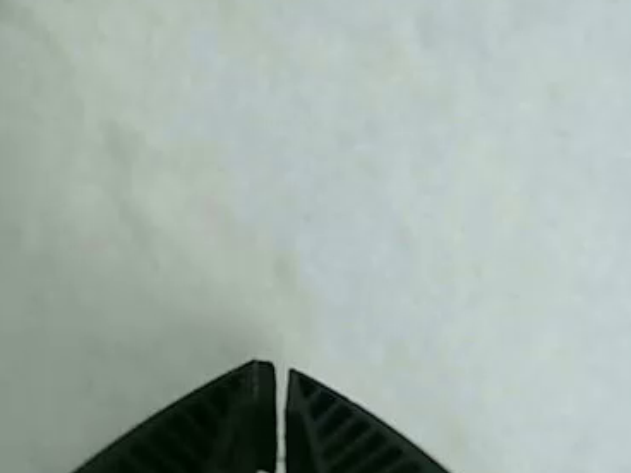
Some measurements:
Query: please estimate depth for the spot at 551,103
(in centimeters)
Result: Its depth is about 14.7 cm.
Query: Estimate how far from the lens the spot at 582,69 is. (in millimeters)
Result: It's about 148 mm away.
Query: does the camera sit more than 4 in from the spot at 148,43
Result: yes
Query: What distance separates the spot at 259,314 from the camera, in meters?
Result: Roughly 0.140 m from the viewpoint.
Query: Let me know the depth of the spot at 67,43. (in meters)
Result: Its depth is about 0.149 m.
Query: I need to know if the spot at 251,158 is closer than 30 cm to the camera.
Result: yes
